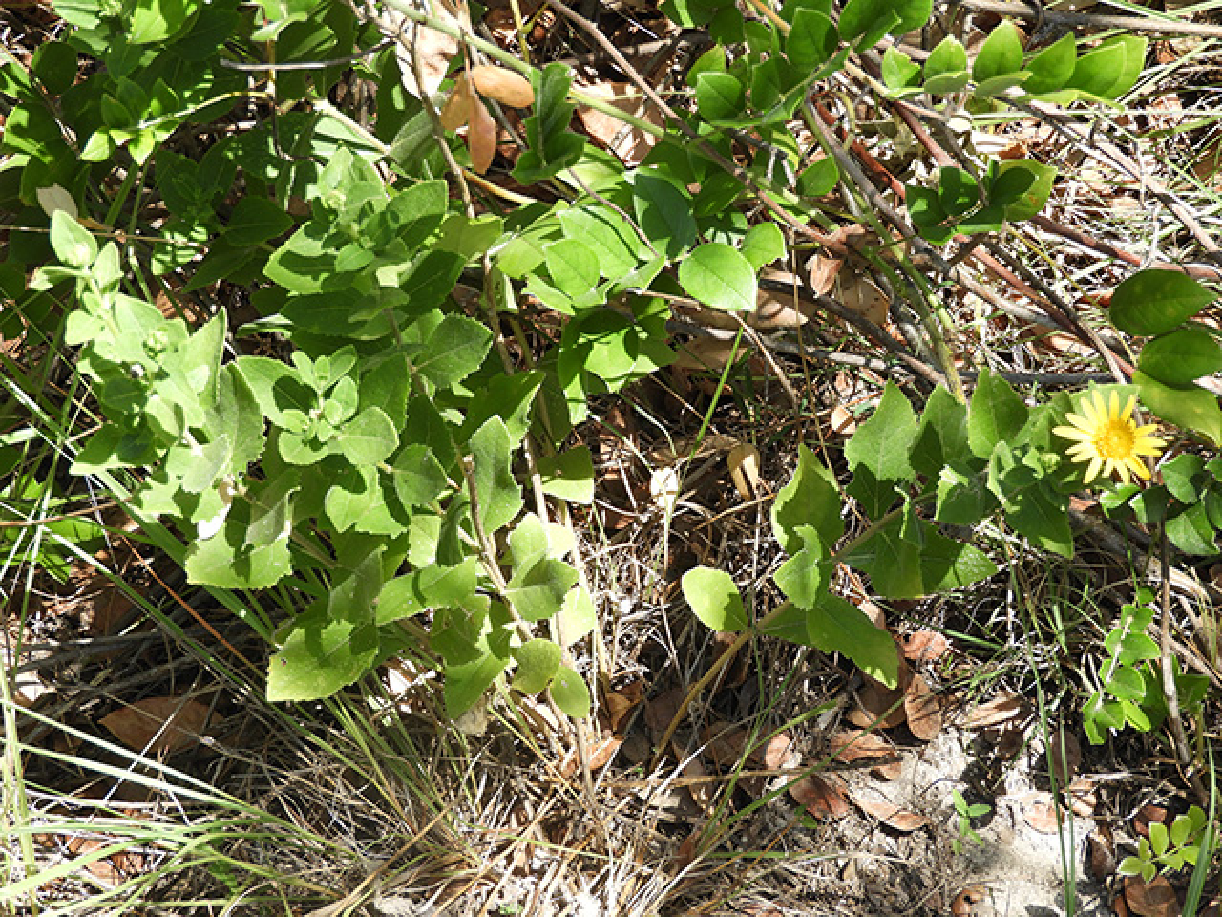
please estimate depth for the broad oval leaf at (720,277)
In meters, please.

Around 0.652 m

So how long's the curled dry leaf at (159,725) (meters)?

Around 0.059 m

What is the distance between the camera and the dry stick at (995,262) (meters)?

Around 0.752 m

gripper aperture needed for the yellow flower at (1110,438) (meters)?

Around 0.041 m

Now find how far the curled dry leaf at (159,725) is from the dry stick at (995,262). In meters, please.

Around 0.525 m

